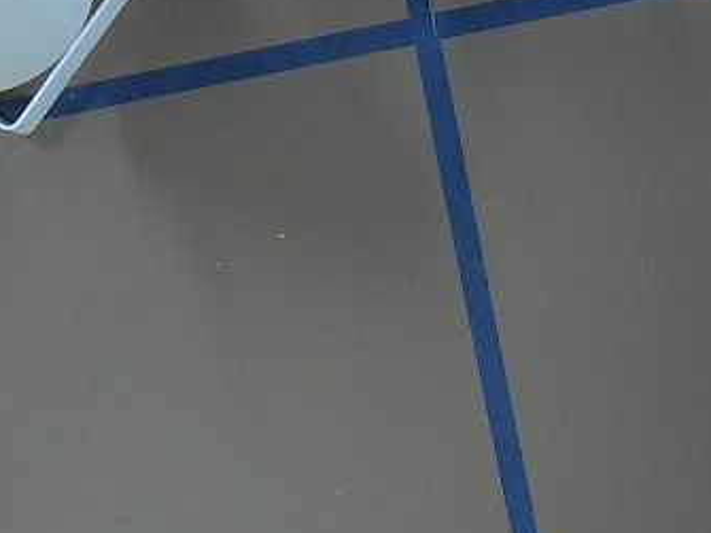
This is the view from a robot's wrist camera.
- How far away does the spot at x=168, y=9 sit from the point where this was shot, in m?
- 0.375m
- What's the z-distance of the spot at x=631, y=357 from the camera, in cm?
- 36.9cm
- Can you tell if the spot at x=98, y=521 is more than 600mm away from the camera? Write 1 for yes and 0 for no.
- 0
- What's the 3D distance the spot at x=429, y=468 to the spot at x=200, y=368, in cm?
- 9.5cm
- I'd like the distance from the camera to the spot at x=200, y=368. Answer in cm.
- 37.6cm
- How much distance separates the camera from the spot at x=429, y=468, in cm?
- 37.3cm
